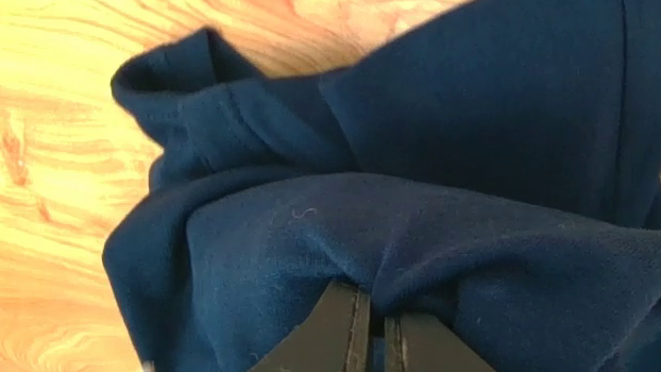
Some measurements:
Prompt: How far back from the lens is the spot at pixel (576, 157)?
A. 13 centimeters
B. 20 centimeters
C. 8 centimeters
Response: B

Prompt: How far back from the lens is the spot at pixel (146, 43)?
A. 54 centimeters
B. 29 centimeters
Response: B

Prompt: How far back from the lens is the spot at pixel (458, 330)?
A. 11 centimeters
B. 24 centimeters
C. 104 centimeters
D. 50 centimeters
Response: A

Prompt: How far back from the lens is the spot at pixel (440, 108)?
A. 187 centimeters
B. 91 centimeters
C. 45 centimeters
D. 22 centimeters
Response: D

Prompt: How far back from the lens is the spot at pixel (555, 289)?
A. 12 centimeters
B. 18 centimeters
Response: A

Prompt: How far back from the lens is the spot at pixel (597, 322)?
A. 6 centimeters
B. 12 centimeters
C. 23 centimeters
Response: B

